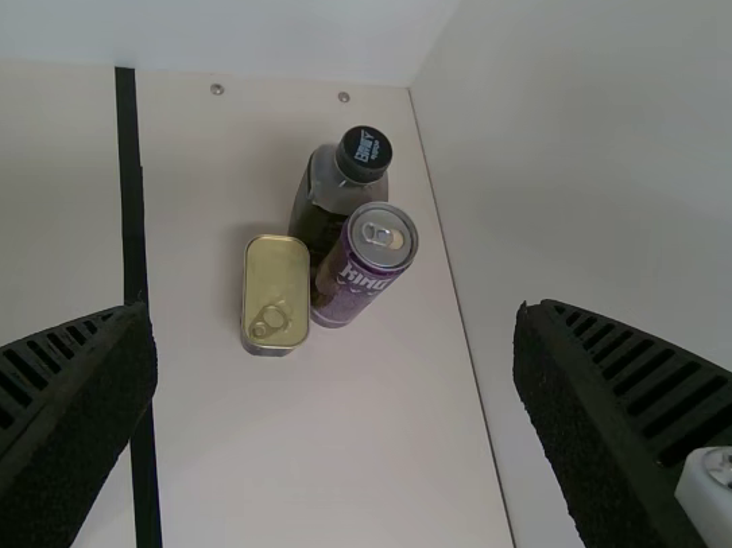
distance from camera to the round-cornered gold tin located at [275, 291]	45.2 centimetres
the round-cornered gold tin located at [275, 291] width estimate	5.5 centimetres
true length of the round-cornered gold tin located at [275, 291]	10.4 centimetres
